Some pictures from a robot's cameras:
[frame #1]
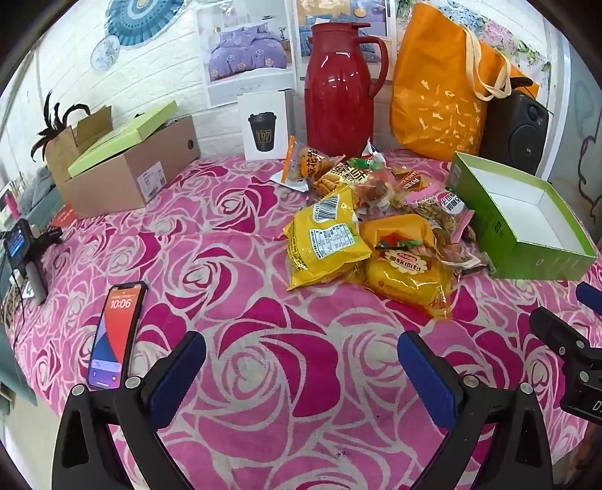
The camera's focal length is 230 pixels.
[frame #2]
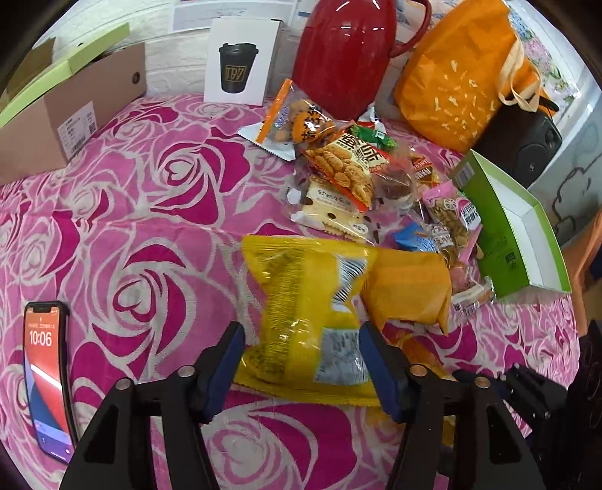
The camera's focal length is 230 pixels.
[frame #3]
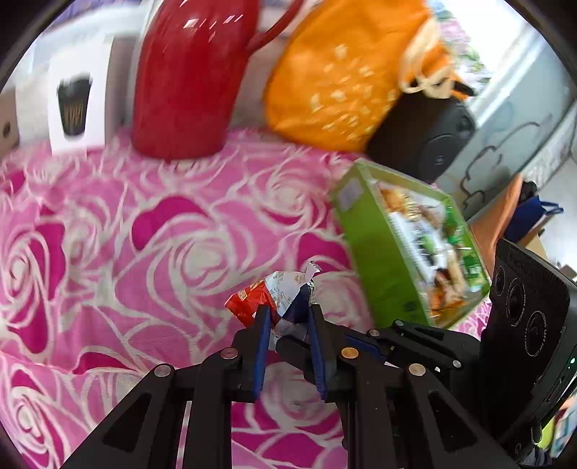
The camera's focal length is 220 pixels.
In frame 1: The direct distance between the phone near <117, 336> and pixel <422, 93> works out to 59.6 centimeters.
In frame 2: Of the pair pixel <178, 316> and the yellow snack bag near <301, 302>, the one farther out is pixel <178, 316>.
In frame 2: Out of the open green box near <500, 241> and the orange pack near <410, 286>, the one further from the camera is the open green box.
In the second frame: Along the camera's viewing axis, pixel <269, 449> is 10.9 centimeters out.
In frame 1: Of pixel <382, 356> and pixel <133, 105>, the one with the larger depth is pixel <133, 105>.
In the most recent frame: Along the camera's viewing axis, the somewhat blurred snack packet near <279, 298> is 12.6 centimeters out.
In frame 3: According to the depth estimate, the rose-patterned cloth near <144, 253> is 14.9 centimeters from the camera.
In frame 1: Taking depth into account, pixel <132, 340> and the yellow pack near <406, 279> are 28.0 centimeters apart.
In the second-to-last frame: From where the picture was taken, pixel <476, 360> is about 16.9 centimeters away.
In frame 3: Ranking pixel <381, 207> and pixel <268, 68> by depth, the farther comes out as pixel <268, 68>.
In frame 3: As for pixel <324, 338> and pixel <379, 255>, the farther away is pixel <379, 255>.
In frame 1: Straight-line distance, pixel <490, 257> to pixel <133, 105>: 84.5 centimeters.
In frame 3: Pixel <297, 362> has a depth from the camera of 11.3 centimeters.
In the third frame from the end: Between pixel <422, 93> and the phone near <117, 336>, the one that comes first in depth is the phone near <117, 336>.
